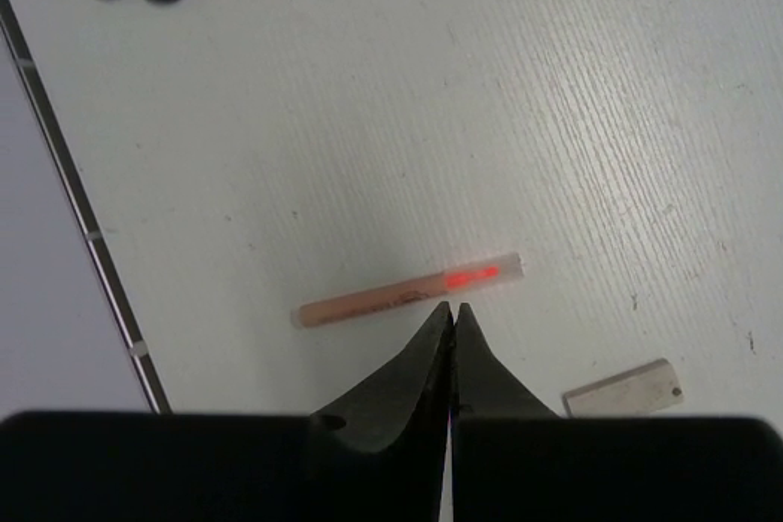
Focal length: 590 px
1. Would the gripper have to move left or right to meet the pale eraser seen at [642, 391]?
right
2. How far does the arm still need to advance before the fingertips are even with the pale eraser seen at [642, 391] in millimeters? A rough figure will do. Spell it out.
forty-five millimetres
